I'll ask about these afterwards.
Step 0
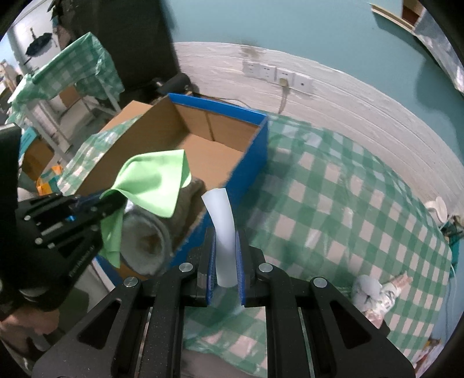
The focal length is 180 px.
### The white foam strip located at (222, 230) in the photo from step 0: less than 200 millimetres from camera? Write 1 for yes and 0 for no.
1

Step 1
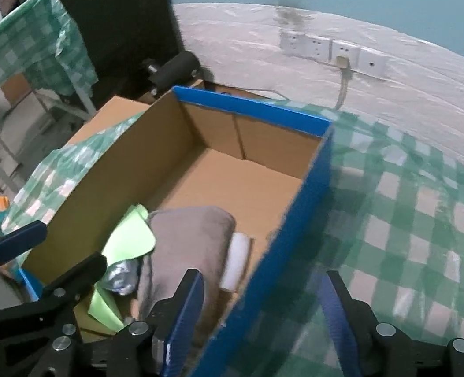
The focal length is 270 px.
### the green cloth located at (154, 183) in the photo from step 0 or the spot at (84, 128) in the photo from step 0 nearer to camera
It's the green cloth located at (154, 183) in the photo from step 0.

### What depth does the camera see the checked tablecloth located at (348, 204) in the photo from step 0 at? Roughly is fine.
Looks like 278 millimetres.

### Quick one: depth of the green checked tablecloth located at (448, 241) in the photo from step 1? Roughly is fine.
Somewhere near 253 millimetres.

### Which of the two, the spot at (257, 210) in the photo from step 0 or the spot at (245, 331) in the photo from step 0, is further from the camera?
Looks like the spot at (257, 210) in the photo from step 0.

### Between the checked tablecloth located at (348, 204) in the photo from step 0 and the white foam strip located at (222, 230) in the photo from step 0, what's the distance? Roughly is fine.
Approximately 283 millimetres.

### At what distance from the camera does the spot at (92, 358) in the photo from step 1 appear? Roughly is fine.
That's 65 millimetres.

